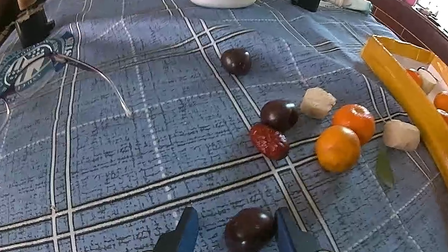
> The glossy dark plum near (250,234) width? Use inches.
1.1 inches.
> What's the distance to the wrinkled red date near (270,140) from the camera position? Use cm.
14.9 centimeters.
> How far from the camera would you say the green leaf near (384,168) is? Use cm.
17.1 centimeters.
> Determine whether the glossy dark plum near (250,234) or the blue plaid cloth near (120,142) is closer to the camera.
The glossy dark plum.
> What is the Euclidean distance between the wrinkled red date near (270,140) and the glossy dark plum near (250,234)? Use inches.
2.7 inches.
